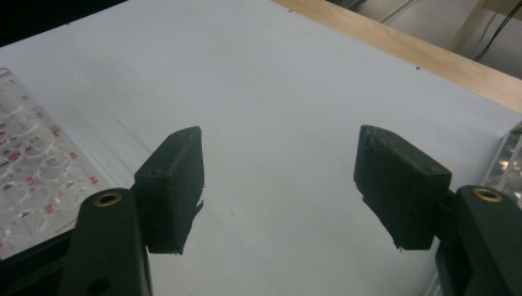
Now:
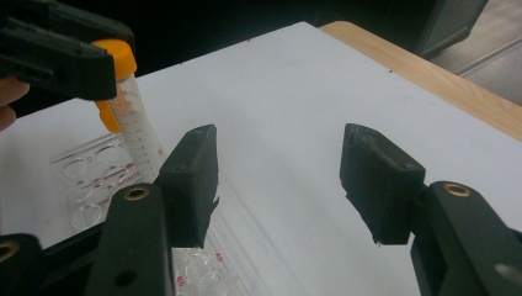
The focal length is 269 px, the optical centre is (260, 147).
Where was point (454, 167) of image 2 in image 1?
[346, 85]
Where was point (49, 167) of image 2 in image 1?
out of view
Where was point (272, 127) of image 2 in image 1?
[174, 75]
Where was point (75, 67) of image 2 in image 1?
moved
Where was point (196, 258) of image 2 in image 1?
hidden
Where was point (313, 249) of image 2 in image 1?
[218, 176]
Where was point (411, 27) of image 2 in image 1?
out of view
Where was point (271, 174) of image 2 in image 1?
[174, 117]
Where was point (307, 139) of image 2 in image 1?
[210, 81]
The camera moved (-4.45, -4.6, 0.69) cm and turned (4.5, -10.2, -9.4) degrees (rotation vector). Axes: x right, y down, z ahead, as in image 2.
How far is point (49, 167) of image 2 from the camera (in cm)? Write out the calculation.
Match in image 1: out of view, so can't triangulate
Depth by eye ≈ 28.2 cm
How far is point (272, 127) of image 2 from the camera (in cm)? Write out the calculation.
Match in image 1: (174, 75)
Lens distortion: small
Without the rotation = (174, 75) rotated by (-4.5, 10.2, 9.4) degrees = (236, 91)
Shift in x = 236 - 272 = -36 px
Pixels from centre = 236 - 260 = -24 px
Depth = (focal length · move right - pixels from centre · move ahead) / shift = (269 · (-4.45) - (-24) · 0.69) / (-36) = (-1197.05 - (-16.56)) / (-36) = -1180.49 / (-36) = 32.8 cm
